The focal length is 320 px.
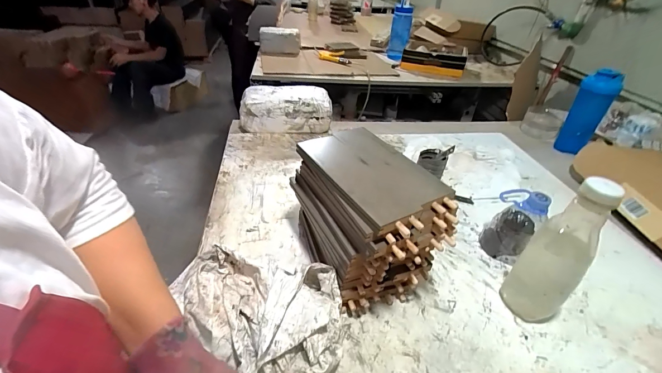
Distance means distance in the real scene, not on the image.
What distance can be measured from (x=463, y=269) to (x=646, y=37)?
1.086m

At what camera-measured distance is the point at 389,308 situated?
18.53 inches

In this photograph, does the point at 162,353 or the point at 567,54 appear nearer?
the point at 162,353

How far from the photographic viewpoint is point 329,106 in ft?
2.979

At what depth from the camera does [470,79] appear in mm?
1485

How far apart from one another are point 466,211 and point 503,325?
0.830ft

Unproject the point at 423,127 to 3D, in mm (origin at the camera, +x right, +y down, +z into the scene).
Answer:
(302, -194, 1039)

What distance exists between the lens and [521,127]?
1012 mm

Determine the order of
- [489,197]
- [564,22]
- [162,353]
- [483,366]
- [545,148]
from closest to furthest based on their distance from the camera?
[162,353]
[483,366]
[489,197]
[545,148]
[564,22]

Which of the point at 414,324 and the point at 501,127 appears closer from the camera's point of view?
the point at 414,324

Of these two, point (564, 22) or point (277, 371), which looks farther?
point (564, 22)

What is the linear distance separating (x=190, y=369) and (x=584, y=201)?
1.466 feet

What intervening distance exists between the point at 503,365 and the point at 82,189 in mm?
521

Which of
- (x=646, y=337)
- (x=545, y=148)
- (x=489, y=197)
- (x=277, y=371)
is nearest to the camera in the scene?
(x=277, y=371)

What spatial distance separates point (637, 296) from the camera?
51.9 centimetres

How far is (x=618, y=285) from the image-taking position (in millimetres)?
534

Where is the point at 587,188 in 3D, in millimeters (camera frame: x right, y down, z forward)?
(289, 2, 358)

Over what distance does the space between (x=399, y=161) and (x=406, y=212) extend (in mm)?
114

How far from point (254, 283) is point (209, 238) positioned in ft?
0.586

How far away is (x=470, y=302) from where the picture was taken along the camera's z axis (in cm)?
48.8

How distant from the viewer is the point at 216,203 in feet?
2.111

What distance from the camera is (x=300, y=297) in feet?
1.295

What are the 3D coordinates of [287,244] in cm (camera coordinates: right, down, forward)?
(-7.7, 10.3, 56.3)
